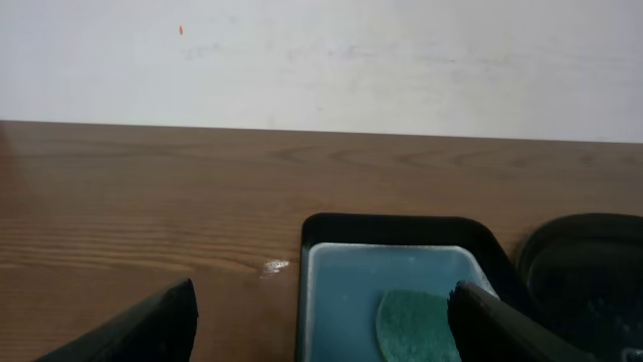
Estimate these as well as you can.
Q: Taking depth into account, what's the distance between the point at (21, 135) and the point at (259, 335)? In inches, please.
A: Roughly 22.0 in in a straight line.
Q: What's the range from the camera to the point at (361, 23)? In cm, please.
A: The point at (361, 23) sits about 51.3 cm away.
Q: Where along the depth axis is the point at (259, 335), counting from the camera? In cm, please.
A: The depth is 25.6 cm.
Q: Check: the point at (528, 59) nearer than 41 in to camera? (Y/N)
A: Y.
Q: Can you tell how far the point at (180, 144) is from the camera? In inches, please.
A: Approximately 21.0 in.
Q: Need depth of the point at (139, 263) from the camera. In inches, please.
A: I'd estimate 12.2 in.
